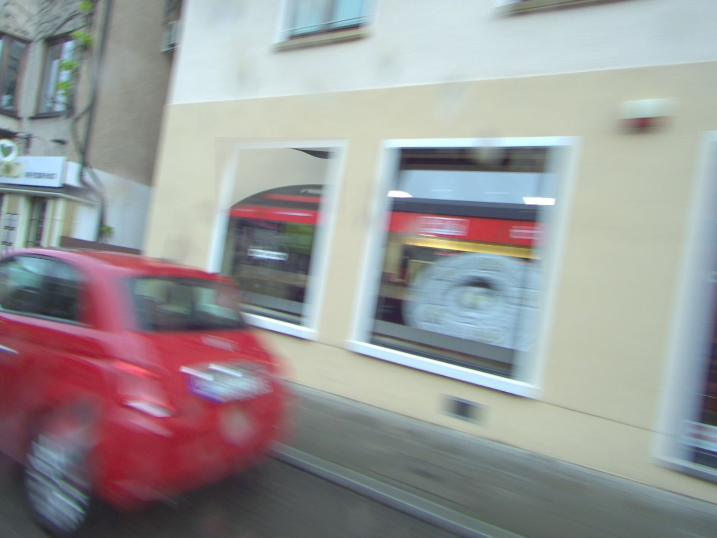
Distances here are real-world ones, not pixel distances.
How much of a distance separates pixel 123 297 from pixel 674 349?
4557 millimetres

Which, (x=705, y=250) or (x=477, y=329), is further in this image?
(x=477, y=329)

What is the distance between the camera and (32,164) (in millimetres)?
9694

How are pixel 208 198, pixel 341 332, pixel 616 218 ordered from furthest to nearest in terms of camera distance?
pixel 208 198, pixel 341 332, pixel 616 218

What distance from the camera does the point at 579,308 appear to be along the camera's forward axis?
4.51 metres

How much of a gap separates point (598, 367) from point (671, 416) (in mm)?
668

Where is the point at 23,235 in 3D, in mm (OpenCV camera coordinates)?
(-7826, -762, 9909)

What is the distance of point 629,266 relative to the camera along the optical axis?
4365 millimetres

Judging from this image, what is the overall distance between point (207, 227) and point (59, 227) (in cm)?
445

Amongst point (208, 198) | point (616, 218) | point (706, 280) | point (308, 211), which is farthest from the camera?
point (208, 198)

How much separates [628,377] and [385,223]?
297 centimetres

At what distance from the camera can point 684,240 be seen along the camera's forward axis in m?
4.19

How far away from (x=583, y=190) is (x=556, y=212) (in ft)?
1.02

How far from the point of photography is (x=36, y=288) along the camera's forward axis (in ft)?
8.76

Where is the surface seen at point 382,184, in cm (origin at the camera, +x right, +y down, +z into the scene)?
(29, -102, 561)

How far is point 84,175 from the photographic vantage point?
9.40m

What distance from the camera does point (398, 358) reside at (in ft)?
17.2

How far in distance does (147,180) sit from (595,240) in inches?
396

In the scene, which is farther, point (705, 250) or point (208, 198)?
point (208, 198)

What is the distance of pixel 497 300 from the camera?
4925 mm

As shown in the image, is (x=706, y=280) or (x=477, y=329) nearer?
(x=706, y=280)

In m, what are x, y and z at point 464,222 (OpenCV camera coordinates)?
(1.20, -0.51, 5.16)

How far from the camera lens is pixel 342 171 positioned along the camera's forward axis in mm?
5909
